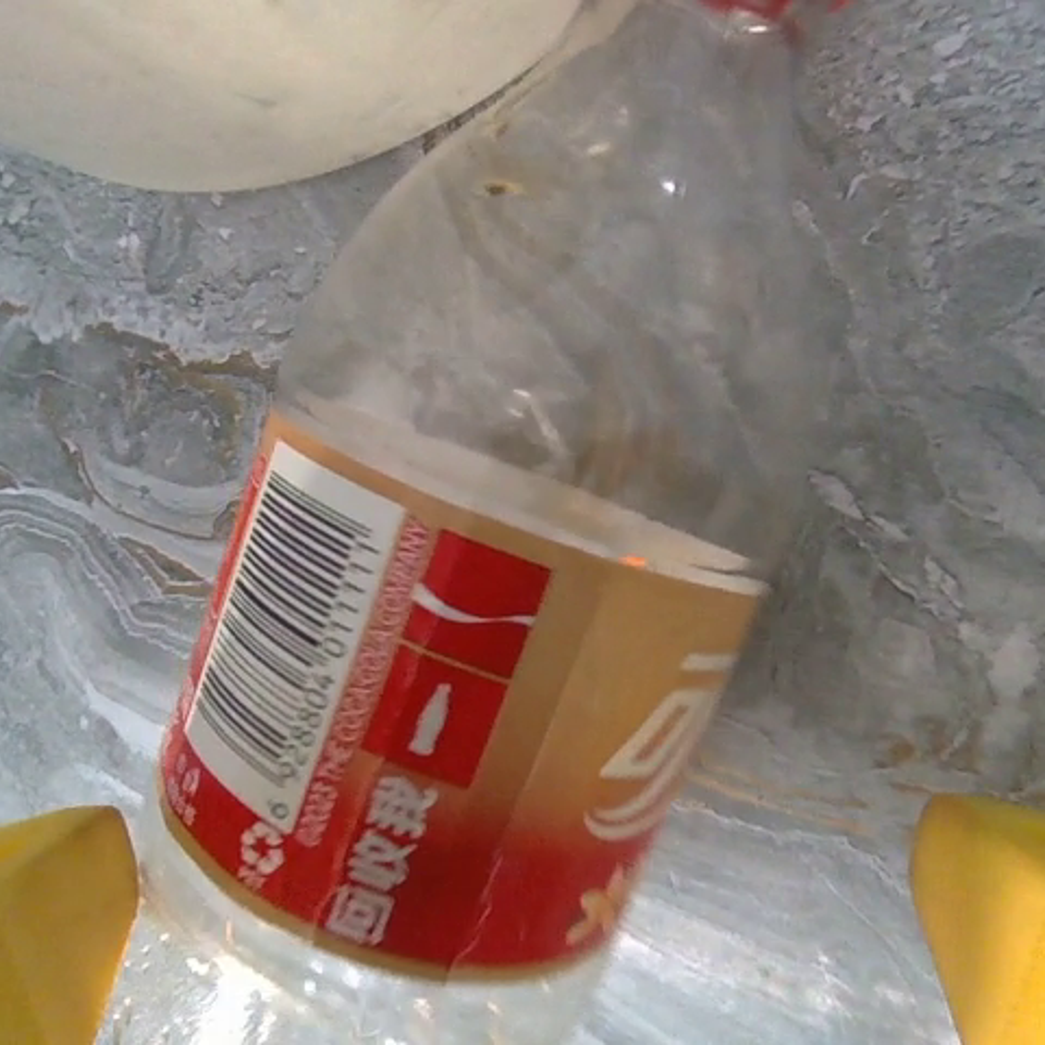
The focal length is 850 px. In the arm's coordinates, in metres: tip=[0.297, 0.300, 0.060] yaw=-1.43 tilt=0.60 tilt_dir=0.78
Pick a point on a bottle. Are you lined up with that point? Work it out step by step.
Bottle: pixel (525, 652)
Going straight down, the gripper lands at: (526, 845)
Gap right in the image ≈ 0.006 m
Gap up in the image ≈ 0.023 m
Image right, in the arm's axes = (cos(yaw), sin(yaw)) = (cos(-1.43), sin(-1.43)) = (0.140, -0.990)
Image up, in the arm's axes = (-sin(yaw), cos(yaw)) = (0.990, 0.140)
Move = gap right × image right + gap up × image up = 0.006 × (0.140, -0.990) + 0.023 × (0.990, 0.140) = (0.024, -0.003) m
Target = tip + move = (0.297, 0.300) + (0.024, -0.003) = (0.321, 0.297) m
Distance to move = √(0.024² + (-0.003)²) = 0.024 m
Lined up (within 0.02 m)? 0.024 ≥ 0.02, so no
